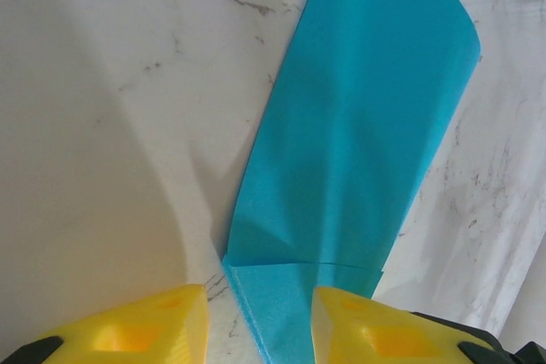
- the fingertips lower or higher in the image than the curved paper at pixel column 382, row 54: lower
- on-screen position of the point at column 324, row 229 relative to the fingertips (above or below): above
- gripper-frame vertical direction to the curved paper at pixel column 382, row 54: up
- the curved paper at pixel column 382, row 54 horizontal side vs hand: right
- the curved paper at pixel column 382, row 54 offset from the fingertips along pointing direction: 2.1 inches
